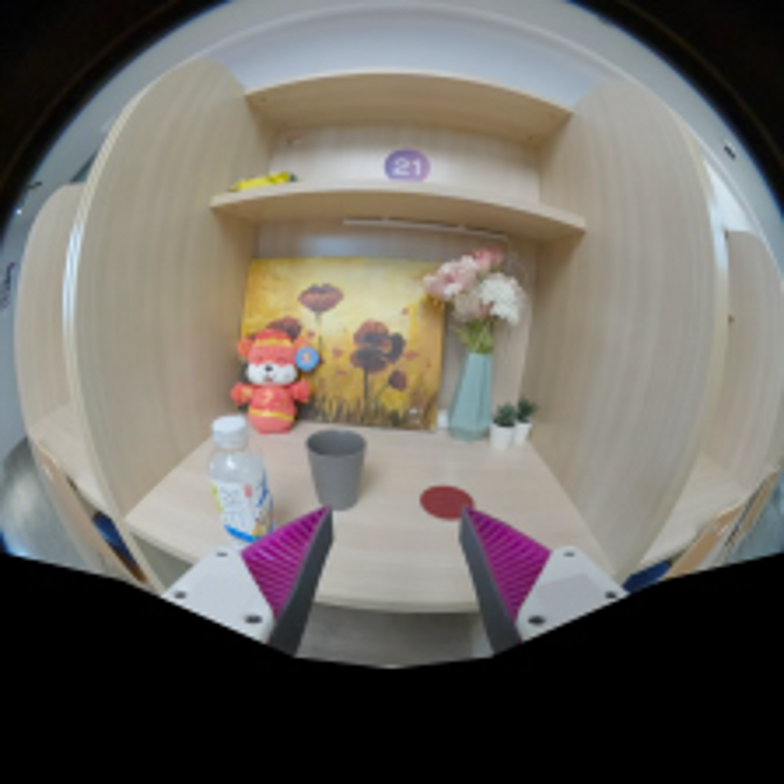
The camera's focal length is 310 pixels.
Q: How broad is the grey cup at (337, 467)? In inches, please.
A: 2.7 in
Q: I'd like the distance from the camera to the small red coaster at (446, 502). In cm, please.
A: 46.9 cm
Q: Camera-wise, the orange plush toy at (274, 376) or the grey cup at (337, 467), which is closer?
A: the grey cup
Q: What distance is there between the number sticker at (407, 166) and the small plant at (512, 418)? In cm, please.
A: 67.4 cm
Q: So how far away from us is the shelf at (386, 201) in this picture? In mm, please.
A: 510 mm
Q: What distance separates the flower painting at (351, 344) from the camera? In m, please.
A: 0.698 m
